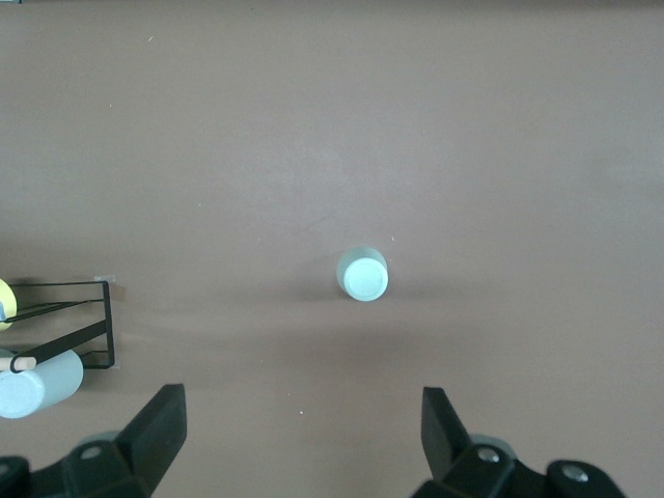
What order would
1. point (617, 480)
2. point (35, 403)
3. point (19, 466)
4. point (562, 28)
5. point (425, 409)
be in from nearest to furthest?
point (19, 466) → point (425, 409) → point (35, 403) → point (562, 28) → point (617, 480)

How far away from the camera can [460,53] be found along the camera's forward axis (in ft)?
1.868

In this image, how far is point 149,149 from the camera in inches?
22.84

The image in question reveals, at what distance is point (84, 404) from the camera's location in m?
0.608

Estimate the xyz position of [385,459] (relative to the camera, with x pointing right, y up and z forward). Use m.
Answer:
(0.078, -0.321, 0.614)

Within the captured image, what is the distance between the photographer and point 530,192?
584 millimetres

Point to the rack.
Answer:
(74, 323)

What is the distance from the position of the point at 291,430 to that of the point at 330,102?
49.2 centimetres

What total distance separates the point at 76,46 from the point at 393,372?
0.663 meters

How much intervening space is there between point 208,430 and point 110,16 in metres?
0.623

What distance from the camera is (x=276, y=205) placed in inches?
23.07

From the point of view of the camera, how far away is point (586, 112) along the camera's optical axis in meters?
0.575

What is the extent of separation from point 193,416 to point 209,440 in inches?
1.75

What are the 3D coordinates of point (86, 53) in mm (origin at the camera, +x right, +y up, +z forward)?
(-356, 283, 570)

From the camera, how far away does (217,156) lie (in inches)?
22.87

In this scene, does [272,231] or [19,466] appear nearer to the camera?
[19,466]

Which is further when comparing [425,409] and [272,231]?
[272,231]

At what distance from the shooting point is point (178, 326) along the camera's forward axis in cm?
59.9
